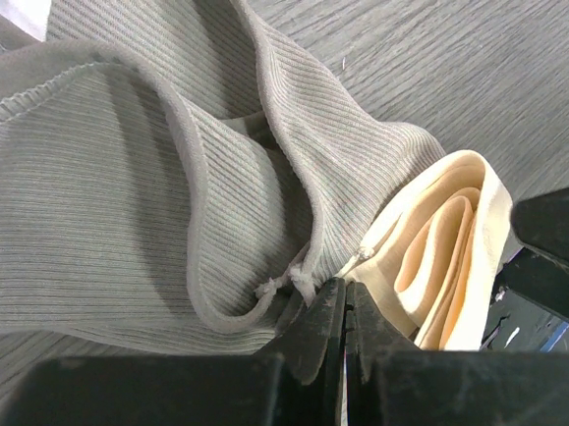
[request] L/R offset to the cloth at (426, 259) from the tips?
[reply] 1.1 inches to the right
